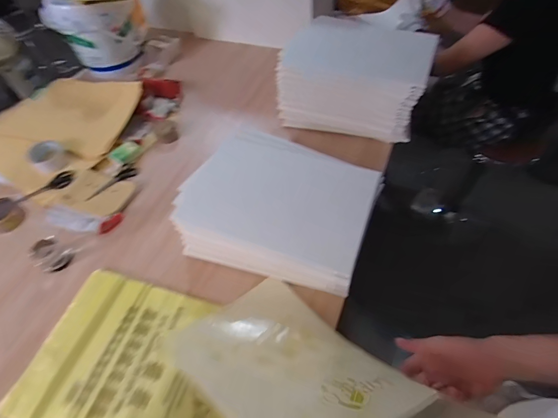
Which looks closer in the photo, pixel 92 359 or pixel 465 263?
pixel 92 359

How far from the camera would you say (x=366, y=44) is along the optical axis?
1.078 meters

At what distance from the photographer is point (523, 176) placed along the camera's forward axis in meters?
1.833

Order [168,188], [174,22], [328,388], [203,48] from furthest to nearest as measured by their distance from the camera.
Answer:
[174,22]
[203,48]
[168,188]
[328,388]

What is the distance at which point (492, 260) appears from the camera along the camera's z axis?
1.643 meters

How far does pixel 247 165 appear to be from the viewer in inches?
29.90

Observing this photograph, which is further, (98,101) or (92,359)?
(98,101)

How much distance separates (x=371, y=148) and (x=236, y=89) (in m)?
0.571

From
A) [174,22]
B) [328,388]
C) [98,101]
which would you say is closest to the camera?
[328,388]

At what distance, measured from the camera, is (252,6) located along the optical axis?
4.481 ft

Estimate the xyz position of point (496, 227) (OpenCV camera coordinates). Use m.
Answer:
(1.100, 0.095, 1.644)

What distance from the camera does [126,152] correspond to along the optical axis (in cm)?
92.7

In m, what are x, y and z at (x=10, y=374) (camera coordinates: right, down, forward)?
(-0.483, 0.298, 0.584)

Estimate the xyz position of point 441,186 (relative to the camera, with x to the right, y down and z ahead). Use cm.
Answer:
(94.2, -13.0, 188.3)

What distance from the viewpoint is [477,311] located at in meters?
1.700

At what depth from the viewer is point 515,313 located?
1.649 metres

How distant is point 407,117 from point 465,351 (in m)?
0.629

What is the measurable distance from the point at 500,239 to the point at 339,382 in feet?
5.230

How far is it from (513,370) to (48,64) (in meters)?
2.883

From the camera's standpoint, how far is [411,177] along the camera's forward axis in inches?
71.91

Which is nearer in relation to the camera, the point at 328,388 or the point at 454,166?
the point at 328,388

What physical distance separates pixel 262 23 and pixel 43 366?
4.813ft

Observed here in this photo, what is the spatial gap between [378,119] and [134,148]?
0.705 metres
